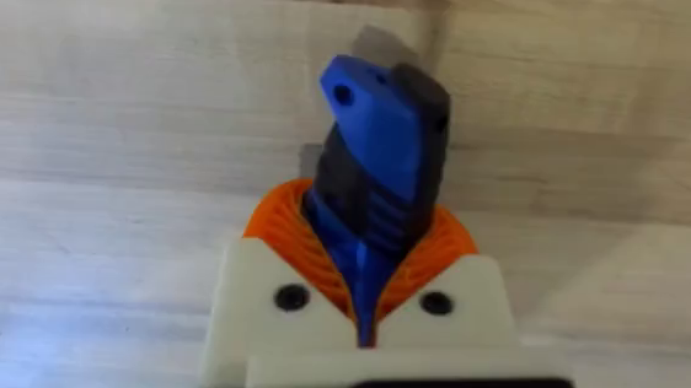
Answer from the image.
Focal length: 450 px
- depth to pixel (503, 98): 20 centimetres
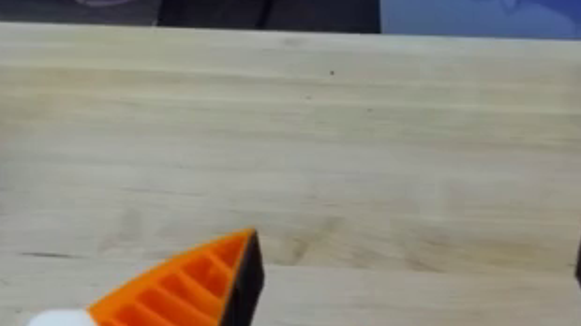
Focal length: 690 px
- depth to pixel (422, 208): 44 centimetres
